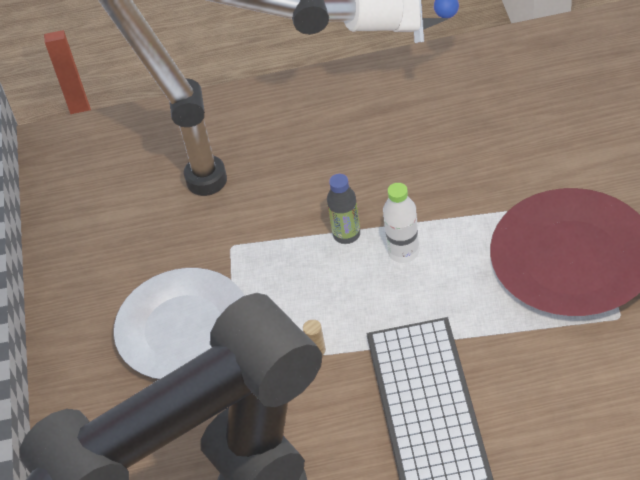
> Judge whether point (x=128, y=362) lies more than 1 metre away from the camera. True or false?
true
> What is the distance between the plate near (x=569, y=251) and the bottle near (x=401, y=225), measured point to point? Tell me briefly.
It's about 0.28 metres.
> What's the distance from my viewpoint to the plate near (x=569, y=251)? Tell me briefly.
It's roughly 2.15 metres from the lens.
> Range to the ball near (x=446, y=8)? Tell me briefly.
Around 2.10 metres.
